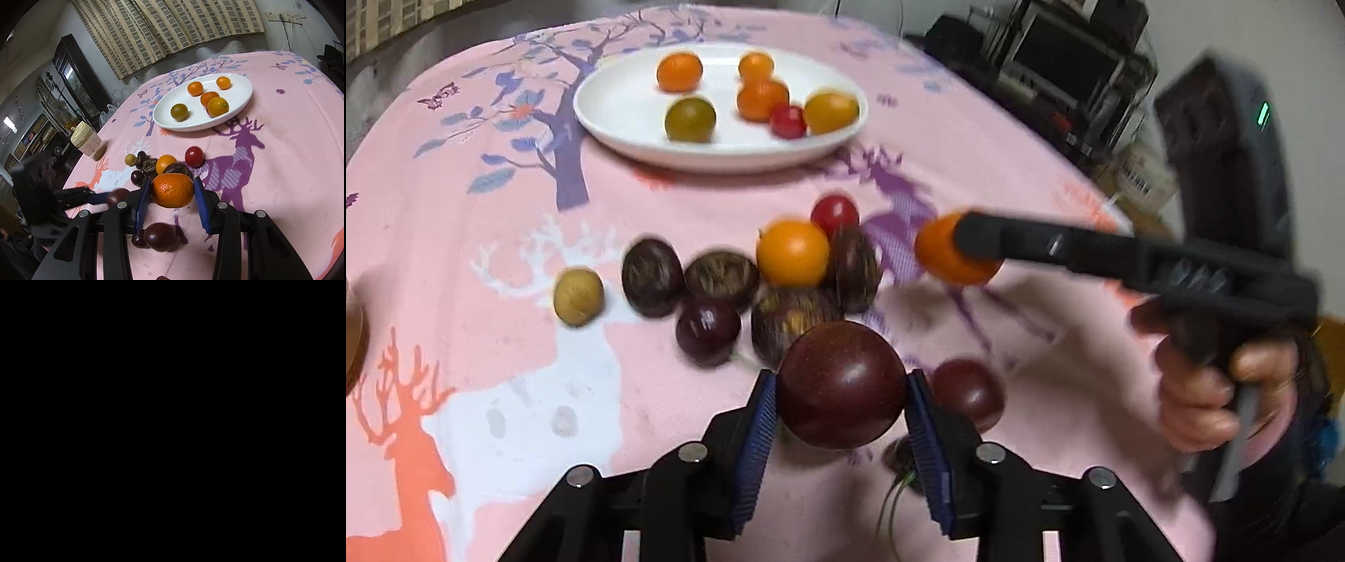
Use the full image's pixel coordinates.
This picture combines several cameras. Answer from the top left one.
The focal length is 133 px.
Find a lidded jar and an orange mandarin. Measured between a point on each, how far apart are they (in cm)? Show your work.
Lidded jar: at (88, 143), depth ≈ 34.3 cm
Orange mandarin: at (173, 189), depth ≈ 11.0 cm
Difference across the image ≈ 26.0 cm
Depth difference = 34.3 - 11.0 = 23.3 cm
Distance = √(difference across the image² + depth difference²) = √(26.0² + 23.3²) = 34.9 cm
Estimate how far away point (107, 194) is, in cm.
17.0
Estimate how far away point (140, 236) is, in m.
0.14
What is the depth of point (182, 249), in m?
0.13
